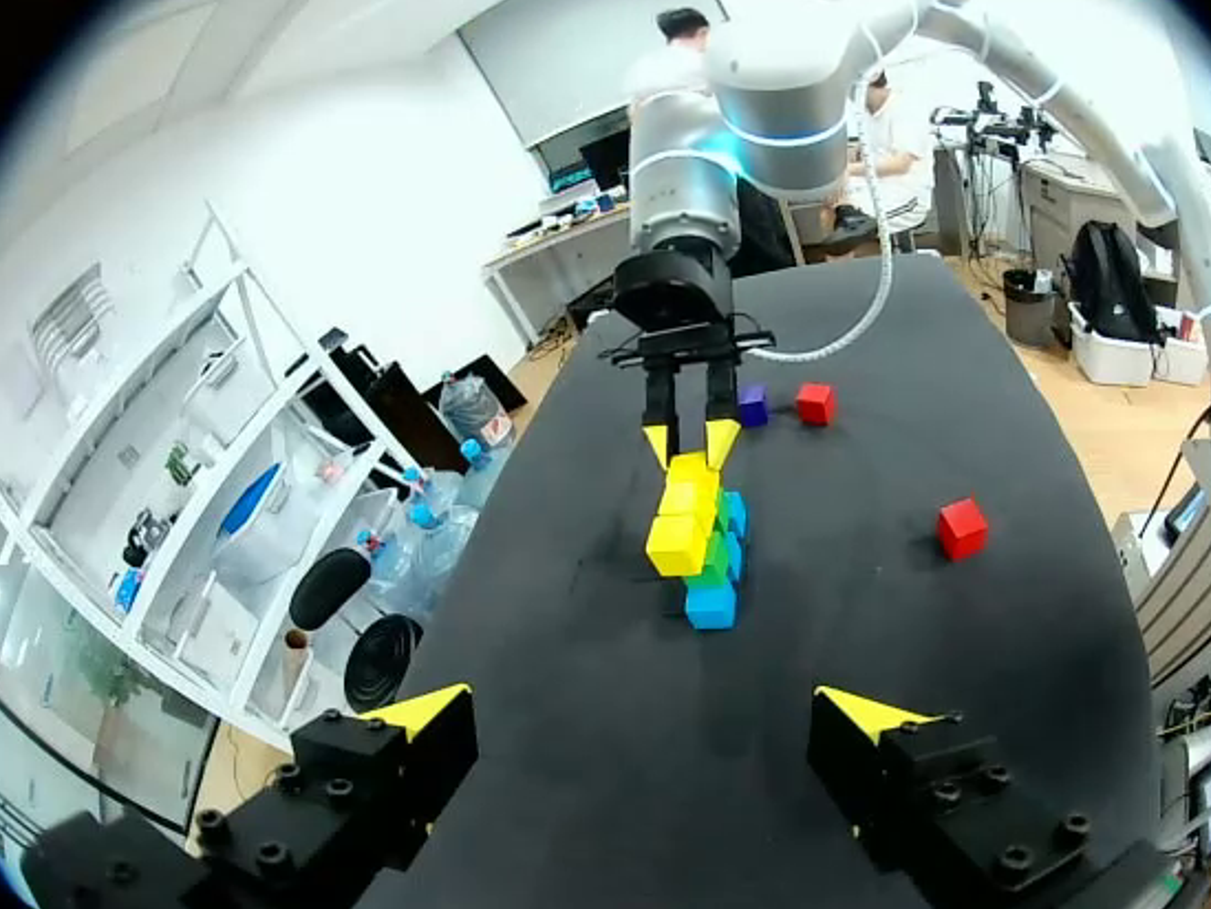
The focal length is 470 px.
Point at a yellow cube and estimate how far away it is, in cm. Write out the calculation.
Position in the image: (673, 541)
Edges: (678, 515), (678, 574)
Size in pixels = 574 − 515 = 59 px
Actual size ≈ 4.0 cm
Distance from the camera = focal length × actual size / size in pixels = 470 × 4.0 / 59 = 31.9 cm
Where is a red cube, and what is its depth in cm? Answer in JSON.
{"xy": [962, 530], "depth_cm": 27.9}
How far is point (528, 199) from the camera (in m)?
2.736
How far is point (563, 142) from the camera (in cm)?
254.9
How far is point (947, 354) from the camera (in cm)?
43.8
